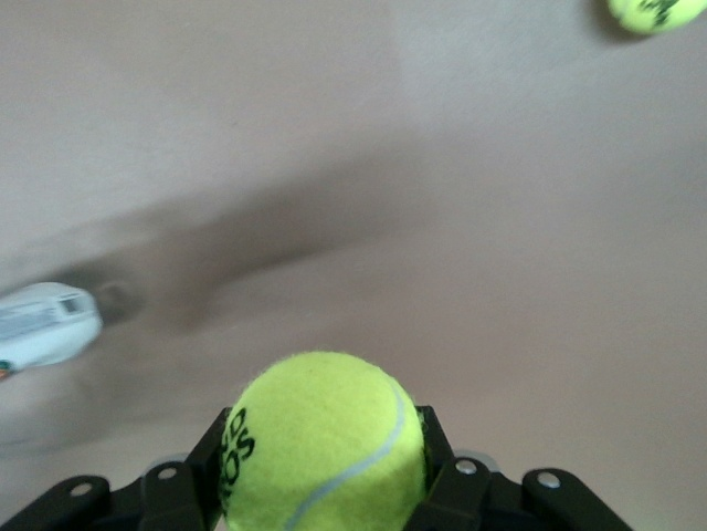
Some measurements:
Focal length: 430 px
Checking the surface at (123, 28) against the surface at (535, 366), the farther from the camera turns out to be the surface at (535, 366).
As for the surface at (46, 200) and the surface at (281, 460), the farther away is the surface at (46, 200).
Going straight from the surface at (46, 200) to the surface at (479, 194) covers 445 mm.
From the lens, the surface at (483, 157) is about 370 mm away.
Measured in 3D, the distance from the surface at (281, 460) to the surface at (152, 176) is 396 mm.
The surface at (152, 176) has a depth from the camera of 423 mm.
